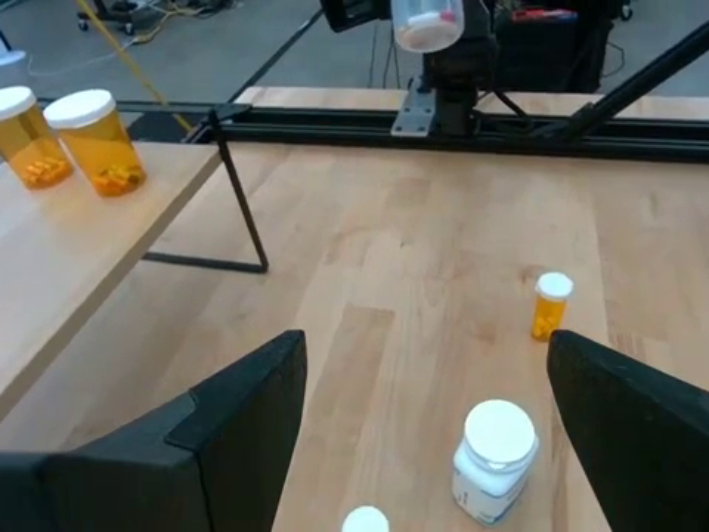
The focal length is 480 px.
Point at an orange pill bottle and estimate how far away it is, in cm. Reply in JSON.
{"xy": [80, 116], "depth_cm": 31.6}
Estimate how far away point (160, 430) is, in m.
0.06
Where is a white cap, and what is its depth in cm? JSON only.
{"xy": [5, 102], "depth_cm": 34.2}
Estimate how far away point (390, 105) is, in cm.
73.4
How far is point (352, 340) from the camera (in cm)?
42.5
